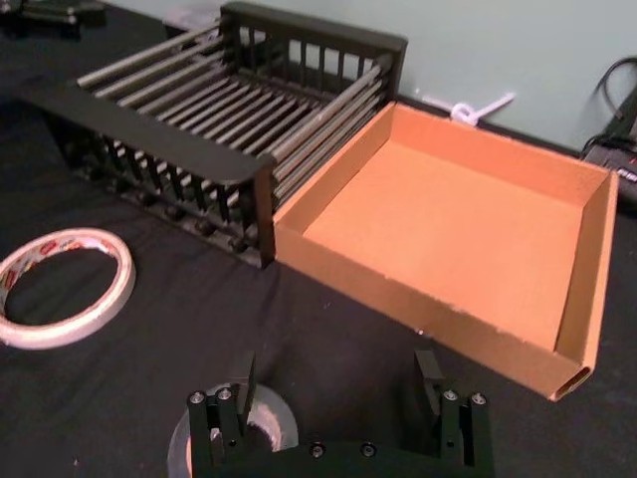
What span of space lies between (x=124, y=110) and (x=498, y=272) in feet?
0.94

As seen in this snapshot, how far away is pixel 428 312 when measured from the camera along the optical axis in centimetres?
23.5

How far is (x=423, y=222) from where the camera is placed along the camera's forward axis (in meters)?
0.32

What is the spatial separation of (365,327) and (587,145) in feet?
0.86

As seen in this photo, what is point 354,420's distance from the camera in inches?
8.36

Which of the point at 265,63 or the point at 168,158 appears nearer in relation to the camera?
the point at 168,158

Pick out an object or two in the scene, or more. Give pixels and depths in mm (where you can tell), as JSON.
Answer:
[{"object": "silver tape", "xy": [271, 416], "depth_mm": 200}, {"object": "black box", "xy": [150, 109]}, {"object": "white tape", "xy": [122, 291], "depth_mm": 257}]

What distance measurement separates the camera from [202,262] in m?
0.29

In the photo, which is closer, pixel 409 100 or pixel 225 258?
pixel 225 258

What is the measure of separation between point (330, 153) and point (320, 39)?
0.14 meters

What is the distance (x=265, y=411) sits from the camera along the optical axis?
0.20 m

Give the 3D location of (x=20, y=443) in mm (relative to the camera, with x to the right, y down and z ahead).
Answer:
(-155, 102, 201)

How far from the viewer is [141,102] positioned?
381mm

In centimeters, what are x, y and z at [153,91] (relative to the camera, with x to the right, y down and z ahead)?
(-16.3, -15.0, 38.0)

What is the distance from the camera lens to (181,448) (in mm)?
190

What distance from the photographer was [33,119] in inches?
16.47

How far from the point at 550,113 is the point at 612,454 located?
32.4 cm

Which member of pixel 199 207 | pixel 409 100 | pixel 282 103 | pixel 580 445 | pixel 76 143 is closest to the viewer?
pixel 580 445
